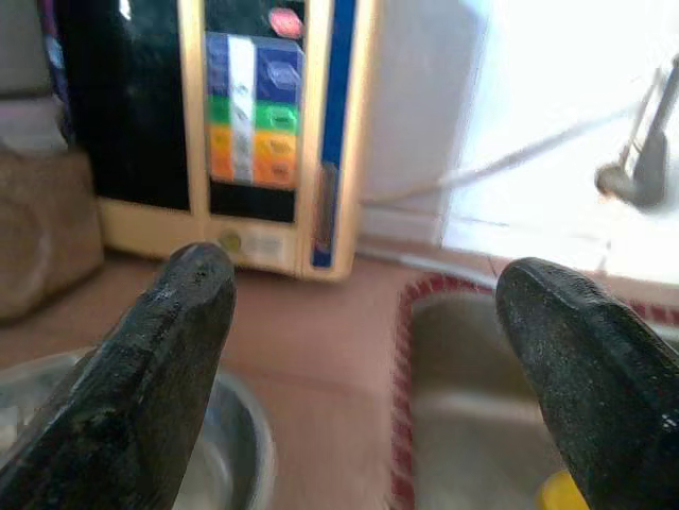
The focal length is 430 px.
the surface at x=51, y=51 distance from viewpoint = 12.2 in
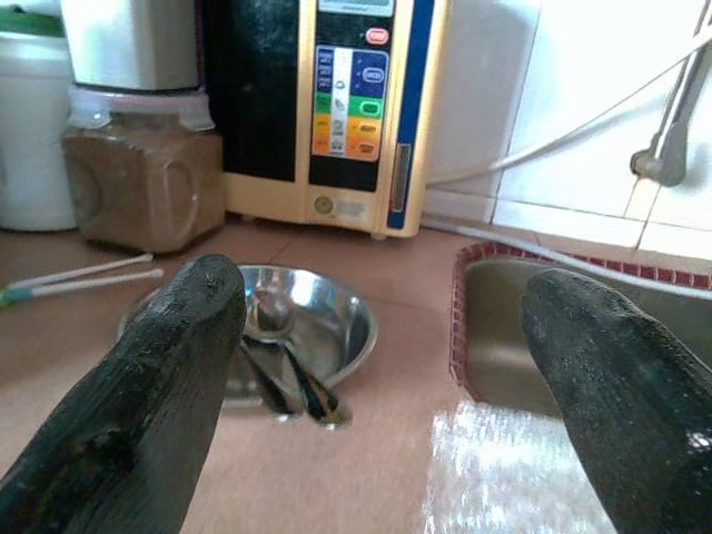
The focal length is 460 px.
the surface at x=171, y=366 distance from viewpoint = 2.5 in
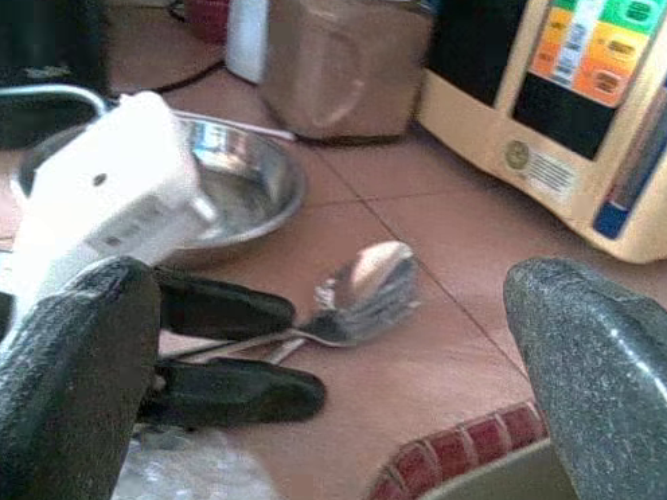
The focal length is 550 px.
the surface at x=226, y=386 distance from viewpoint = 7.6 in
